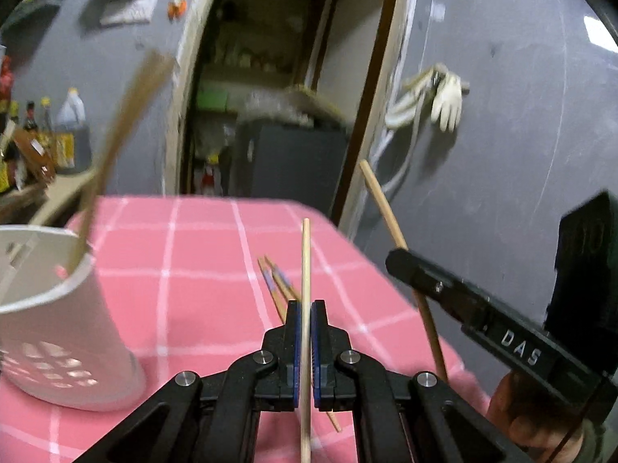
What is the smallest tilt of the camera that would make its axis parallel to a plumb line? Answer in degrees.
About 62 deg.
